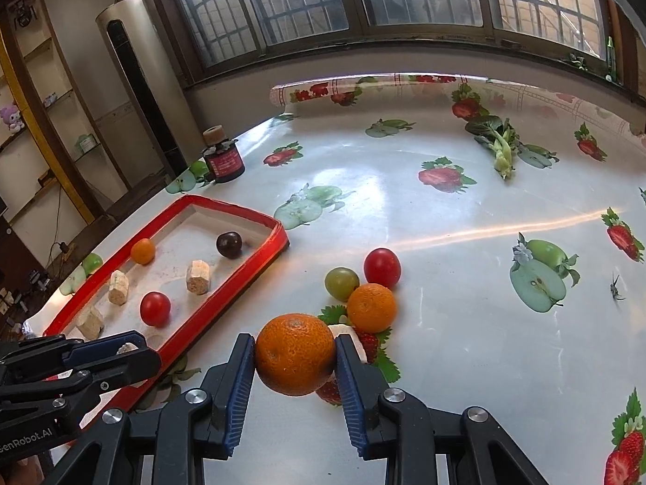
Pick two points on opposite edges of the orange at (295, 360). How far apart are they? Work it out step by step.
Actual span ≈ 3.4 cm
Endpoints: (294, 313), (296, 396)
Span in pixels = √((296 − 294)² + (396 − 313)²) = 83 px
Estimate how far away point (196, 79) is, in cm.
173.7
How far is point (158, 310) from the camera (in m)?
0.252
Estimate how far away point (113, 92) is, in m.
1.527
